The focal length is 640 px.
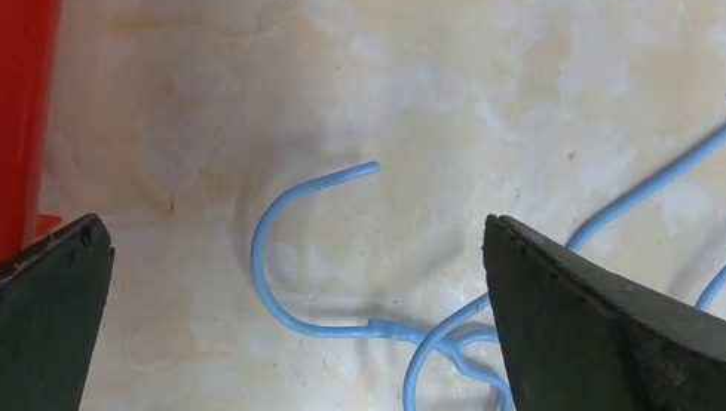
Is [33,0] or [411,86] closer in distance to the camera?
[33,0]

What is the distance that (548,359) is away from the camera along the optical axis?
0.12m

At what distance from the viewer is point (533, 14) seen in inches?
8.72

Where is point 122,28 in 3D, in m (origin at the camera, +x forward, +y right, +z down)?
(0.194, -0.077, -0.056)

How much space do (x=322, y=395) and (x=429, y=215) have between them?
0.235 ft

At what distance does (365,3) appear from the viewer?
20.9 cm

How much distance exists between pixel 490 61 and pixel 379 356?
4.26 inches

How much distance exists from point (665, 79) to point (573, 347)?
6.35 inches

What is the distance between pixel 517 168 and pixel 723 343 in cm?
14.6

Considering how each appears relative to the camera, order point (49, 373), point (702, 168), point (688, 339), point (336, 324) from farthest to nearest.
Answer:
point (702, 168) → point (336, 324) → point (49, 373) → point (688, 339)

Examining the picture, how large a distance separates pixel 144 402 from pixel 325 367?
0.06 metres

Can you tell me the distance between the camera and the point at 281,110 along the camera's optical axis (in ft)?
0.68

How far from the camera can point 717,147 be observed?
0.797ft

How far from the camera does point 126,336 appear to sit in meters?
0.21

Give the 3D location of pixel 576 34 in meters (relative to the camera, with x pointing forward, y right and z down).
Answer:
(0.226, 0.073, -0.059)

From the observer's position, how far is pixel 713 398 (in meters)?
0.07

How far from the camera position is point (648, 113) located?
235 millimetres

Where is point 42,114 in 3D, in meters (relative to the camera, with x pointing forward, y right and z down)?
(0.135, -0.072, -0.020)

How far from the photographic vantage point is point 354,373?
0.23 meters

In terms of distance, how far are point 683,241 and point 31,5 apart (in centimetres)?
22.7

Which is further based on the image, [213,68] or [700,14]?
[700,14]

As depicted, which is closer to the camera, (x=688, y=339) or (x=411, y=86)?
(x=688, y=339)

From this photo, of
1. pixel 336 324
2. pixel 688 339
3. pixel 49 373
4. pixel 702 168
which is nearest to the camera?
pixel 688 339
